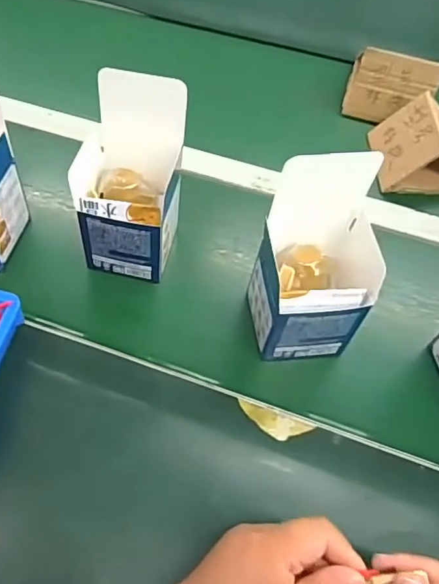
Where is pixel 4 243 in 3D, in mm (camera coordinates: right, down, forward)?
(-224, -50, 515)

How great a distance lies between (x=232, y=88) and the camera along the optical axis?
825 millimetres

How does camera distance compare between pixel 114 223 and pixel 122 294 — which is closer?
pixel 114 223

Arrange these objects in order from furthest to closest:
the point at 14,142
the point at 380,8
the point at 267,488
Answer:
1. the point at 380,8
2. the point at 14,142
3. the point at 267,488

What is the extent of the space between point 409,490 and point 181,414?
0.20 meters

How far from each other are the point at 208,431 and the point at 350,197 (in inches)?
9.48

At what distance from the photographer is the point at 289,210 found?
48.6cm

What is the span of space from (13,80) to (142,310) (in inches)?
27.56

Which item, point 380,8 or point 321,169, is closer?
point 321,169

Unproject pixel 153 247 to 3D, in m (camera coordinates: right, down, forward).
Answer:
(-0.064, -0.042, 0.488)

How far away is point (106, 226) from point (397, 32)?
731mm

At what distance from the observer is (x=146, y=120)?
459mm

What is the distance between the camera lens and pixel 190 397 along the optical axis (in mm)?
468

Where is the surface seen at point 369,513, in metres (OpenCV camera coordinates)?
(0.122, 0.182, 0.437)

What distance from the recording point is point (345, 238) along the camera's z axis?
47.2 centimetres

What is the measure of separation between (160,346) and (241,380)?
0.336ft

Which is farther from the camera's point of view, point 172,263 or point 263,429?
point 172,263

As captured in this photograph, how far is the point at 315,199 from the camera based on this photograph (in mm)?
473

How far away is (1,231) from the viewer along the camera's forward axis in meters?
0.50

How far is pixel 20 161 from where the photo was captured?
66.3 centimetres

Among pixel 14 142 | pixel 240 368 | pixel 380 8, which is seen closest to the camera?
pixel 240 368

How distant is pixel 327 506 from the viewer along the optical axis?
0.43 metres

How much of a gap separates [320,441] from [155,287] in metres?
0.24
